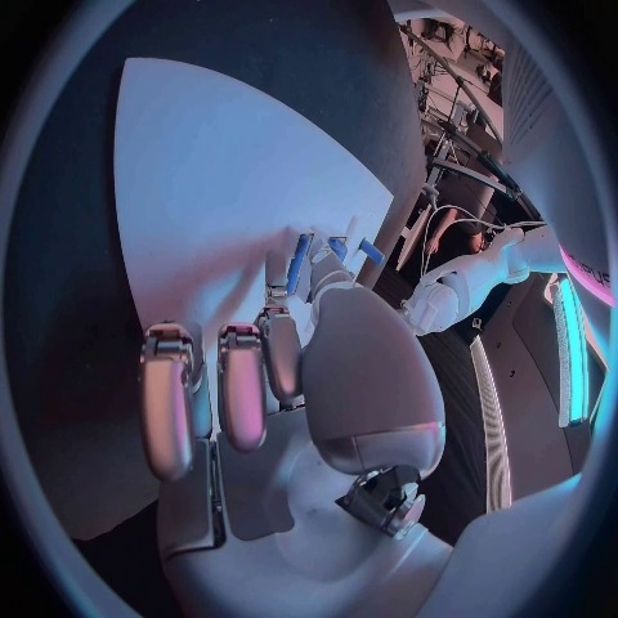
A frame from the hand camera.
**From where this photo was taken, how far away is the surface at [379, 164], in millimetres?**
191 mm.

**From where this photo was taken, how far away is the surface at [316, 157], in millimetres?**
116 mm.

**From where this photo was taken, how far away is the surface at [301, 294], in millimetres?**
183 mm.

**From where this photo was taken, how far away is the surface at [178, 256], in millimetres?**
80 mm.

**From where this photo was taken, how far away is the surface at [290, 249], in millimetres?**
153 mm.

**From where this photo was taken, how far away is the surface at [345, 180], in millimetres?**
158 mm.

